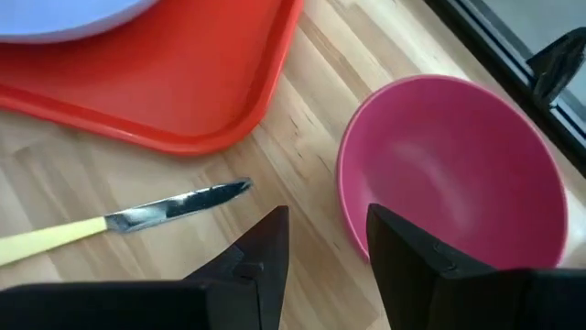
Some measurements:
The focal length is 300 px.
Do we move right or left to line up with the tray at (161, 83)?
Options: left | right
left
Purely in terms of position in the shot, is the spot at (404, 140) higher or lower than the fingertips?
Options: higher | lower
higher
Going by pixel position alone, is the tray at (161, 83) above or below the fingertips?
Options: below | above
above
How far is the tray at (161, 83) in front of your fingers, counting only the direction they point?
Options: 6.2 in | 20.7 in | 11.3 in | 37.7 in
6.2 in
